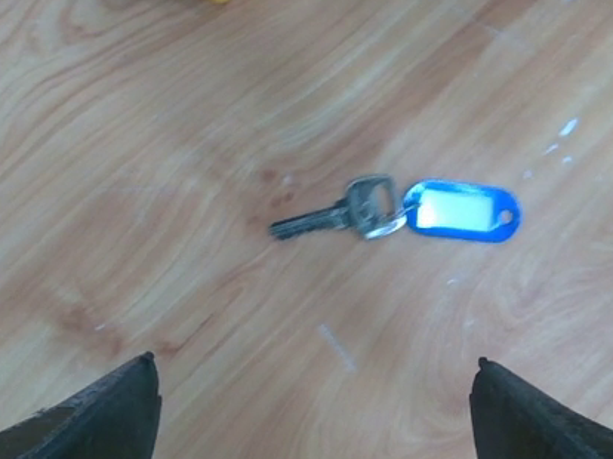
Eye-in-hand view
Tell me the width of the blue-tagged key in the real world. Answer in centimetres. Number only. 2.2
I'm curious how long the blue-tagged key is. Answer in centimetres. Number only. 4.8
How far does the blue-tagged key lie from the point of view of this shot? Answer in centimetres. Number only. 25.7
